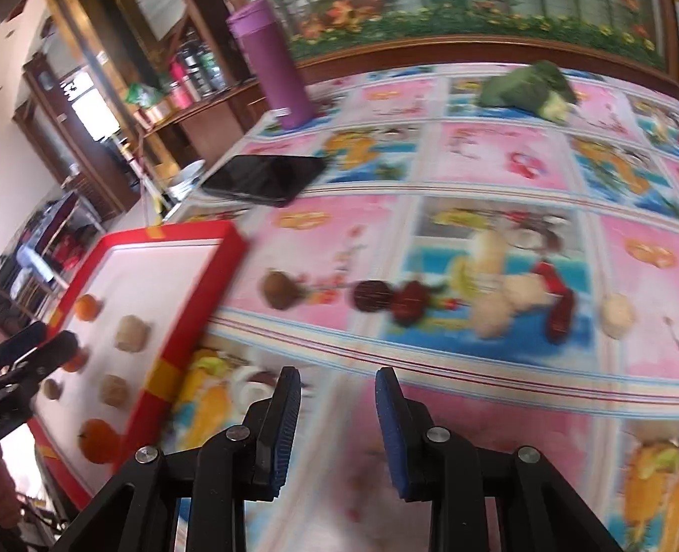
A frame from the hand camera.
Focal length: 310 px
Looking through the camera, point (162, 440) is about 15.8 centimeters away.
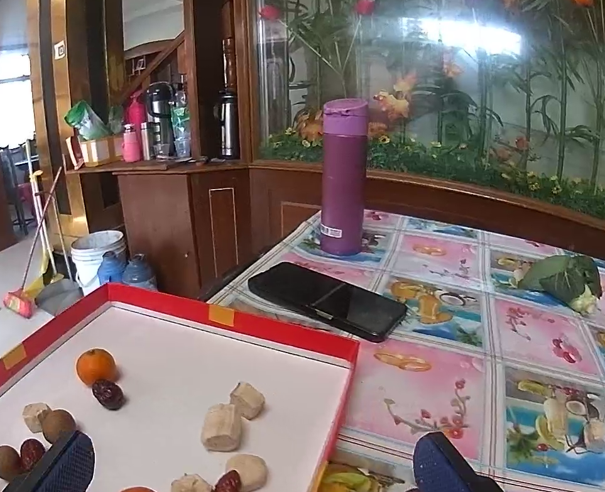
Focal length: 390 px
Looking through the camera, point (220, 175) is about 149.7 centimeters away.
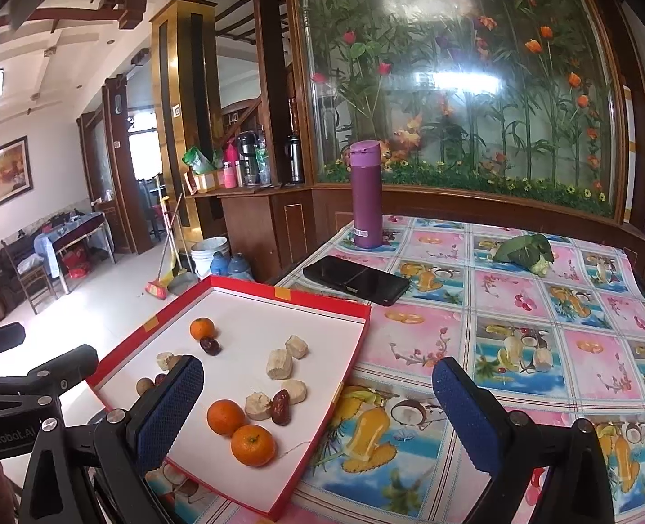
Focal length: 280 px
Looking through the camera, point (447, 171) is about 124.7 centimeters away.
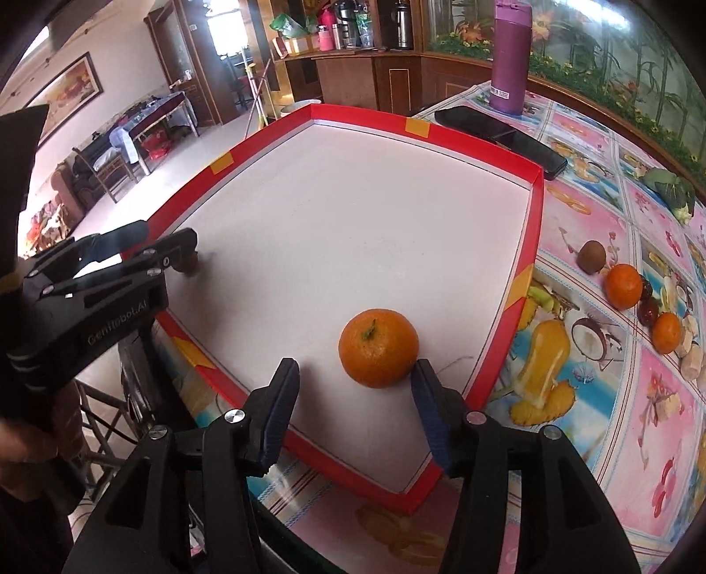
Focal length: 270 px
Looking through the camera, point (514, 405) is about 11.2 centimeters away.
